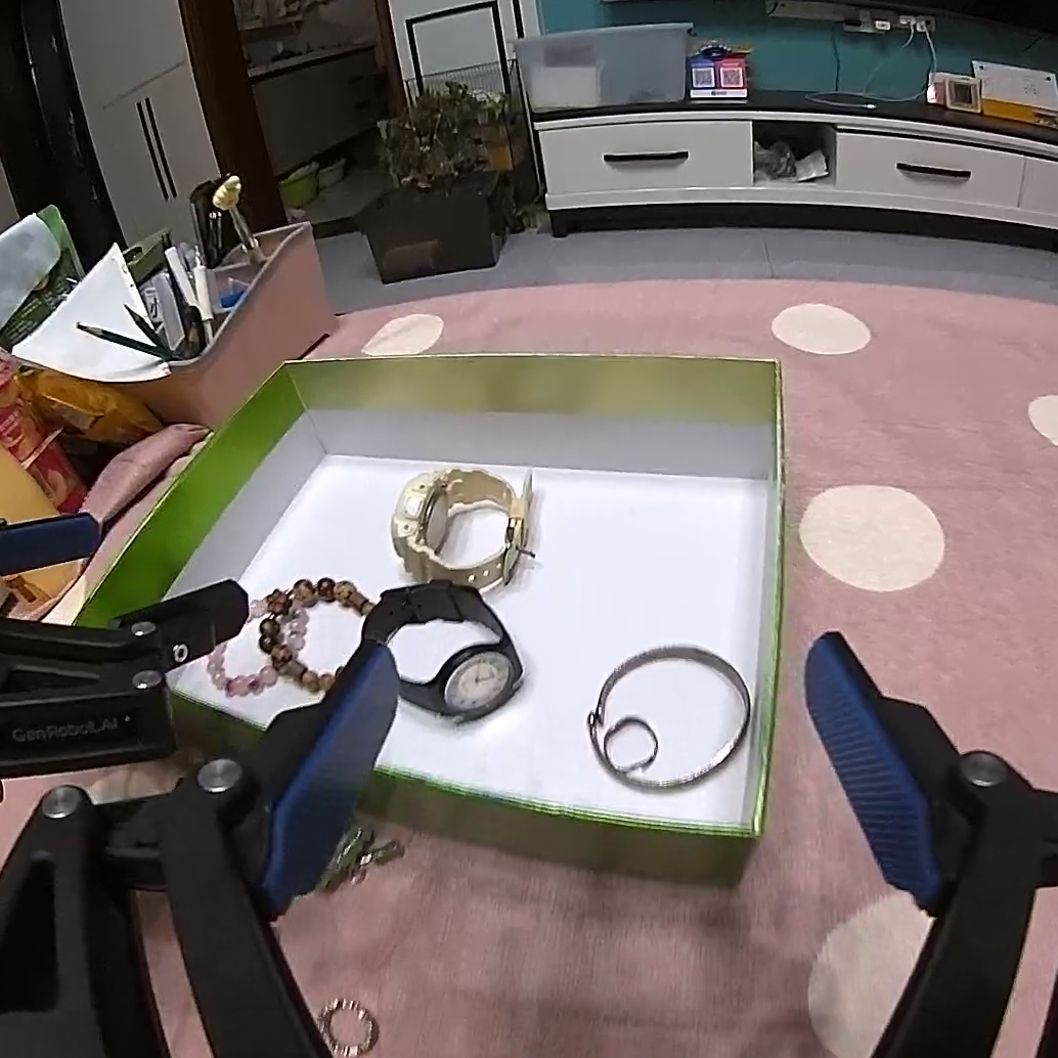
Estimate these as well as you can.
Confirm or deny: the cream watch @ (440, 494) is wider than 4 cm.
yes
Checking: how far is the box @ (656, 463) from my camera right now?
32.6 cm
